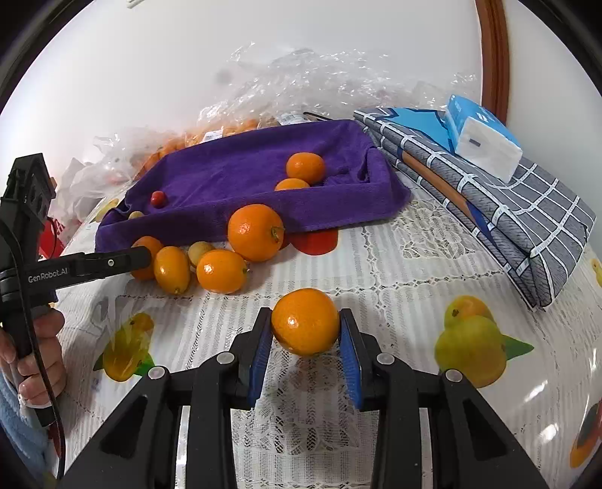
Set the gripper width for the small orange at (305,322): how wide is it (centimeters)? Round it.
about 3 cm
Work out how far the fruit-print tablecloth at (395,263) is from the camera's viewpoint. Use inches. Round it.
about 6 in
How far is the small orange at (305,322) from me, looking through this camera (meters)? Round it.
about 0.10 m
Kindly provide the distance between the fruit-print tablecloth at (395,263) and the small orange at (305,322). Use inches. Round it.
about 4 in
